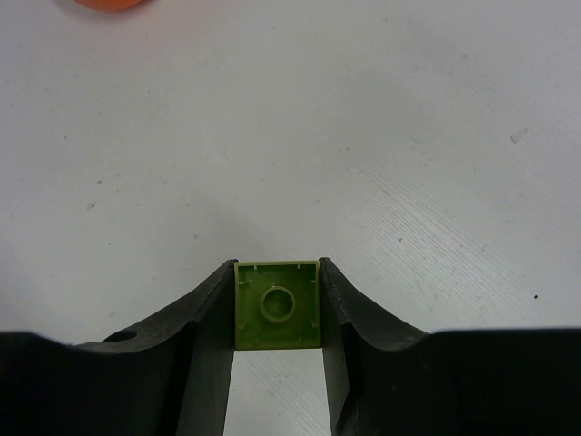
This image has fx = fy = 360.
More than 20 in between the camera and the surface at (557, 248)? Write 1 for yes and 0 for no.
0
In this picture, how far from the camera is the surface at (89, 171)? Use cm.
39.6 cm from the camera.
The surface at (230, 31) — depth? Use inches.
About 15.1 in from the camera.
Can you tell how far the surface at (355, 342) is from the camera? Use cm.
Somewhere near 6.7 cm.
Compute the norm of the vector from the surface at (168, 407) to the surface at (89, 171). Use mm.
Approximately 399 mm.
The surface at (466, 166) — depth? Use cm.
Roughly 33.6 cm from the viewpoint.
